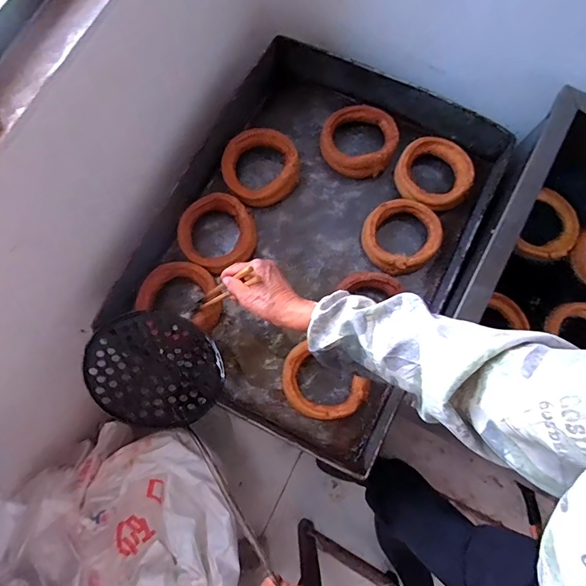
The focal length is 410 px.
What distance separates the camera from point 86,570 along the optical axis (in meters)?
0.92

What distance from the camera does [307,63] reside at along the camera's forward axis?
941 millimetres

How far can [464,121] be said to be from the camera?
890 mm

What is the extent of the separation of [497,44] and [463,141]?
19.8cm

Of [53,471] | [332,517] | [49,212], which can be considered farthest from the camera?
[332,517]

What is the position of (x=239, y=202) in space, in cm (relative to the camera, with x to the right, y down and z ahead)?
(-11.7, -19.6, 88.3)

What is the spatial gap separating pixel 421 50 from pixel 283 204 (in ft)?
1.70

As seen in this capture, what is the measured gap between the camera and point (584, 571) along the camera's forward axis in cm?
26.4

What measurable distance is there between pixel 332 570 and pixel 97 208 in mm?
1283

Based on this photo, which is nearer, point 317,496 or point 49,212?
point 49,212

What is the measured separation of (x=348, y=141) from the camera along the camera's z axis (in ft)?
3.18

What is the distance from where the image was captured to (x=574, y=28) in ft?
2.32

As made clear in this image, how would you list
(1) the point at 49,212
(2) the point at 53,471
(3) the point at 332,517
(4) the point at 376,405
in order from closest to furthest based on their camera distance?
(4) the point at 376,405 < (2) the point at 53,471 < (1) the point at 49,212 < (3) the point at 332,517

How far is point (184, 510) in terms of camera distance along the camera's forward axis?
94.2 cm

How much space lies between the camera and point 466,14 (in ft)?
2.86

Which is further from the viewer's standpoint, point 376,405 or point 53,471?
point 53,471

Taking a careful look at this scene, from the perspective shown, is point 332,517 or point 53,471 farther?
point 332,517

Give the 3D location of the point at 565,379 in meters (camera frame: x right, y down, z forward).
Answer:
(0.200, 0.064, 0.298)

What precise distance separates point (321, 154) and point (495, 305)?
20.16 inches

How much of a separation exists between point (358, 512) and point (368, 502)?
0.202ft

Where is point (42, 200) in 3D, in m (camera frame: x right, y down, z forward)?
(-0.655, -0.242, 1.067)

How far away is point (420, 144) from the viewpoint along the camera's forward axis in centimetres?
92.9

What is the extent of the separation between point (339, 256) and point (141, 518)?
2.672ft
